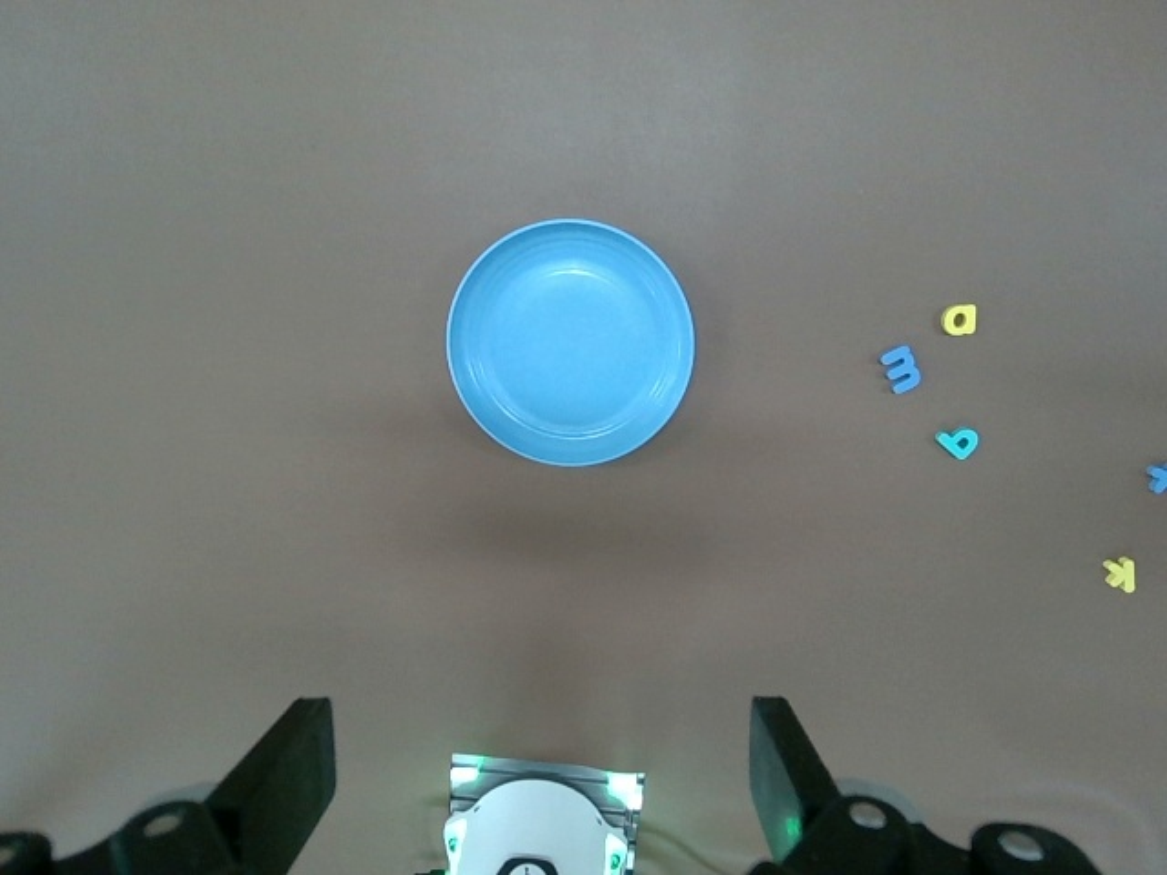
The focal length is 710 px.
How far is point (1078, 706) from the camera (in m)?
0.671
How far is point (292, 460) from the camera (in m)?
0.625
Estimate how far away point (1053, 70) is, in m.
0.522
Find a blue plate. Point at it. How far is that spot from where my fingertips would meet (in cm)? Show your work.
Where the fingertips would meet: at (544, 712), depth ≈ 16.4 cm
Blue plate: at (569, 332), depth ≈ 58.1 cm
Ahead = object depth - fingertip depth = 58.1 - 16.4 = 41.7 cm
Right of the fingertips ≈ -0.6 cm
Down from the fingertips ≈ -15.5 cm
Total distance = √(ahead² + right² + down²) = √(41.7² + (-0.6)² + (-15.5)²) = 44.5 cm
